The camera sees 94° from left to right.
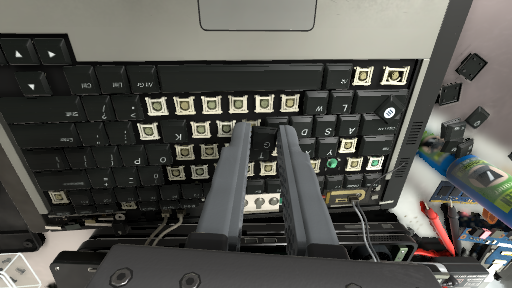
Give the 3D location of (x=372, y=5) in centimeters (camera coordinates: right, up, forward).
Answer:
(7.3, 8.7, 15.1)

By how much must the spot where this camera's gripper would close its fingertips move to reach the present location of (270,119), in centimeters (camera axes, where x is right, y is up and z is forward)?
(0.5, 1.2, 1.1)

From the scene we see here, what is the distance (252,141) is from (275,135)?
17 mm

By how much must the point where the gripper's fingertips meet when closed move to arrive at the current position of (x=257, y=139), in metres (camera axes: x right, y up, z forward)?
(-0.005, -0.003, -0.002)

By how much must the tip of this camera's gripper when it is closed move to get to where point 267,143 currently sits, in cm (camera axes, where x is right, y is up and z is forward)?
(0.2, -0.6, -0.1)

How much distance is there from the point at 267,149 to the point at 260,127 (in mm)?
17

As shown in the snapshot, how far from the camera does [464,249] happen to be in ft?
1.089

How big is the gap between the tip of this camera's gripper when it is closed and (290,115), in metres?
0.032

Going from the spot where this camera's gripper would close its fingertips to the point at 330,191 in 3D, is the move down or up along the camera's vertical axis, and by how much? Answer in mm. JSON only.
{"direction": "down", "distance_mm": 51}

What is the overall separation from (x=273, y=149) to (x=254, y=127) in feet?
0.069

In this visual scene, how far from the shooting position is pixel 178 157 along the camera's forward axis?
0.619 feet

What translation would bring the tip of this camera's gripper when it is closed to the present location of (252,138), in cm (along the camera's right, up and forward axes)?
(-0.8, -0.3, -0.2)

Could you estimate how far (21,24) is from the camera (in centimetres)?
13.7

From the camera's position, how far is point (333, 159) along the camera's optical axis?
0.685 feet

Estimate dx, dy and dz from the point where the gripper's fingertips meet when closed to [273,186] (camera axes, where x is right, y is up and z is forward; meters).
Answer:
(0.010, -0.043, 0.040)

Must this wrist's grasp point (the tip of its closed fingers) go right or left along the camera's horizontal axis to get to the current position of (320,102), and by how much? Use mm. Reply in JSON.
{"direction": "right", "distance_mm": 42}

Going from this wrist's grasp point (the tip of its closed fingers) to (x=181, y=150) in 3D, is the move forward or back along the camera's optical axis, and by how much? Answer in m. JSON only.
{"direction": "forward", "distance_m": 0.020}

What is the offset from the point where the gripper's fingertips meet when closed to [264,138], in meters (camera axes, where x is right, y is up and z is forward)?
(0.000, -0.003, -0.003)

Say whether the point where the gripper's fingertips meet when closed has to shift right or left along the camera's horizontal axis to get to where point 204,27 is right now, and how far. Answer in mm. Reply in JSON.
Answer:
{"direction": "left", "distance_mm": 37}

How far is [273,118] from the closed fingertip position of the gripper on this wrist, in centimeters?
1.8
